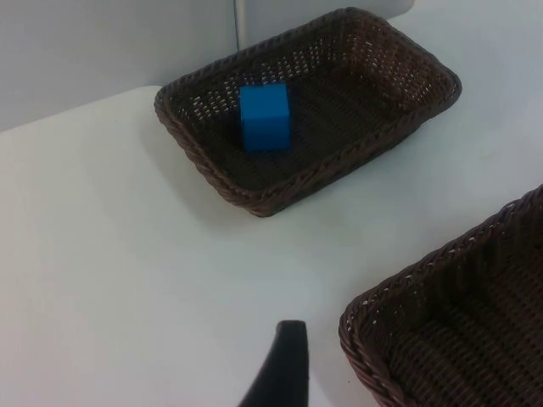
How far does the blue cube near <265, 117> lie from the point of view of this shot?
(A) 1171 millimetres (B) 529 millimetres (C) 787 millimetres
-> B
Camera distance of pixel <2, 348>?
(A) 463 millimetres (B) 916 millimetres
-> A
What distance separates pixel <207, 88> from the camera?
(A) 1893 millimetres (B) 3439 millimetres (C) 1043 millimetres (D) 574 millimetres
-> D
